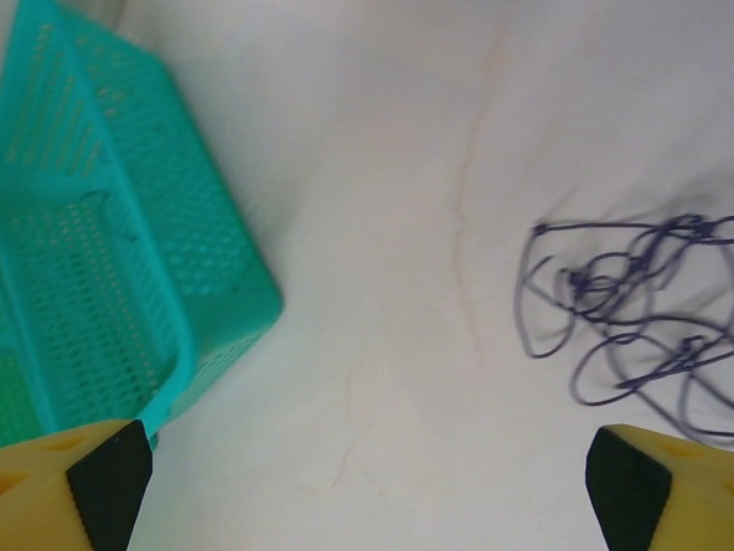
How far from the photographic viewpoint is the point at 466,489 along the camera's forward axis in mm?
280

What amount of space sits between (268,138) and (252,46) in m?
0.07

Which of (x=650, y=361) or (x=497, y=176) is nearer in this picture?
(x=650, y=361)

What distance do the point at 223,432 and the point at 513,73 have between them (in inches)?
14.49

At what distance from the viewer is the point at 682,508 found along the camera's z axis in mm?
69

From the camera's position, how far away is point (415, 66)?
0.903ft

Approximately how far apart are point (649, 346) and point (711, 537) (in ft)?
0.56

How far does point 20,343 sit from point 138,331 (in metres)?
0.10

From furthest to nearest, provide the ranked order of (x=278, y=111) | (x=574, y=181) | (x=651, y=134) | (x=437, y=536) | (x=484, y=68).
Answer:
(x=278, y=111) > (x=437, y=536) > (x=484, y=68) > (x=574, y=181) > (x=651, y=134)

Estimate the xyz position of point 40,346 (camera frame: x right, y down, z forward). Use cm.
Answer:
(-29.9, 6.5, 43.8)

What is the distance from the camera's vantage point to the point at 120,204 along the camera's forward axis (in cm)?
51.0

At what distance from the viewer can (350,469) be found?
13.33 inches

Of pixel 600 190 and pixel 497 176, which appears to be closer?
pixel 600 190

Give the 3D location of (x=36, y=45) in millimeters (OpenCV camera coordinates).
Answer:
(-277, -193, 398)

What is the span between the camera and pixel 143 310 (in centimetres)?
49.6

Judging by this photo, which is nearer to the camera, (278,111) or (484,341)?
(484,341)

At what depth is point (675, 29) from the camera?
7.77 inches

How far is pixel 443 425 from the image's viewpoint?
0.29m

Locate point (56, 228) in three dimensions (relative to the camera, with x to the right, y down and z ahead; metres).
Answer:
(-0.326, -0.049, 0.503)

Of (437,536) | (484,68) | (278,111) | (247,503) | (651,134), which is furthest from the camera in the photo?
(247,503)

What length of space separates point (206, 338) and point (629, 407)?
0.726 feet

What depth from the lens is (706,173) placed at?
0.20 m

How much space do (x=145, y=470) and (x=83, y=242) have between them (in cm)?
49.3
